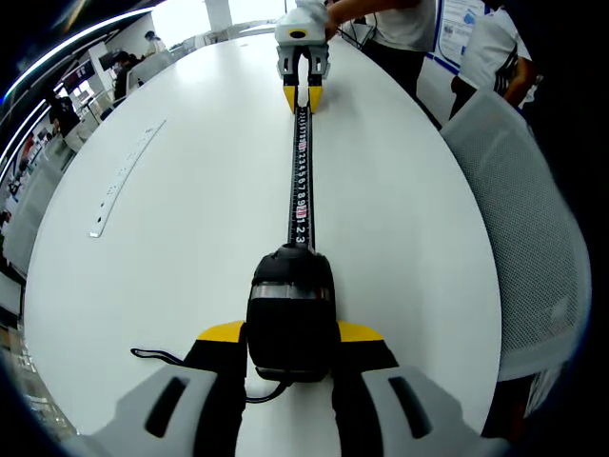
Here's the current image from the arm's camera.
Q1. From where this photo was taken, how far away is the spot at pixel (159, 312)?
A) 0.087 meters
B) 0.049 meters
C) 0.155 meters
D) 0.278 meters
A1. C)

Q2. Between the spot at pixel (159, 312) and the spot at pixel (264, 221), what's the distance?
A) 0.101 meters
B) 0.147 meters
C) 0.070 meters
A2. B)

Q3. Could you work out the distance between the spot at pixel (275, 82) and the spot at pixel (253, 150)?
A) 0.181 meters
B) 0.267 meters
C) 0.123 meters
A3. B)

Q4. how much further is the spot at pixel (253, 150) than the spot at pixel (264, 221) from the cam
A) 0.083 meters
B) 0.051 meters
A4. B)

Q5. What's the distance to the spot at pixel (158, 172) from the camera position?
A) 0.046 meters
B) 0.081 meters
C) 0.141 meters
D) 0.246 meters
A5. D)

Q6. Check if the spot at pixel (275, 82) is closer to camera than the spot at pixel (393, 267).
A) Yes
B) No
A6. B)

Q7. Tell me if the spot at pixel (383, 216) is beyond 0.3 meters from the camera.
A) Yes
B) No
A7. B)

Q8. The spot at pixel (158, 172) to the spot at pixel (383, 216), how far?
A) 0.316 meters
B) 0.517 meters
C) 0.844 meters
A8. A)

